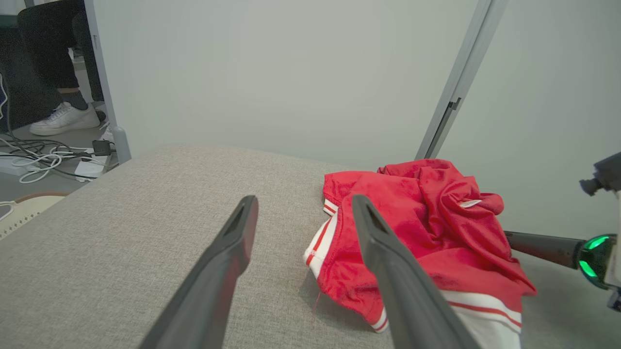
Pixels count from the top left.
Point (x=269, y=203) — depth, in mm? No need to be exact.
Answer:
Roughly 309 mm.
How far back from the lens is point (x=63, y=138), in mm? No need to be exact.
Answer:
Roughly 1135 mm.
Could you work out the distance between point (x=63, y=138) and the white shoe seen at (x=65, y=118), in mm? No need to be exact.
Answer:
Roughly 100 mm.
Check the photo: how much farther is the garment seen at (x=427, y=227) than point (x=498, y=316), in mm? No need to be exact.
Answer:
Roughly 113 mm.
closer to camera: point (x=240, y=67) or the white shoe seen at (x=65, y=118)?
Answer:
Point (x=240, y=67).
